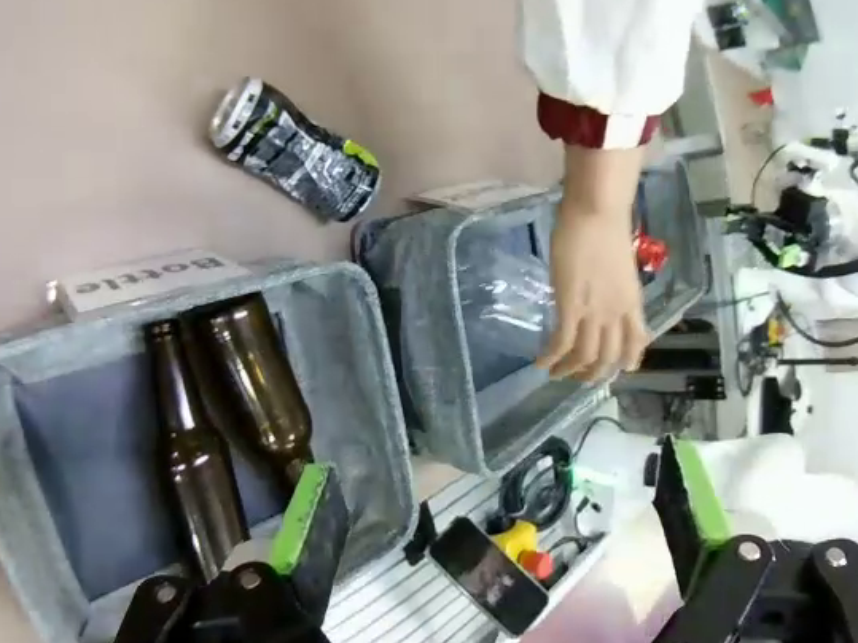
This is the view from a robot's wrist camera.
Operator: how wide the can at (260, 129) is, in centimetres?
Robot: About 5.7 centimetres
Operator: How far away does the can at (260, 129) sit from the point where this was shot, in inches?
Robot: About 15.0 inches
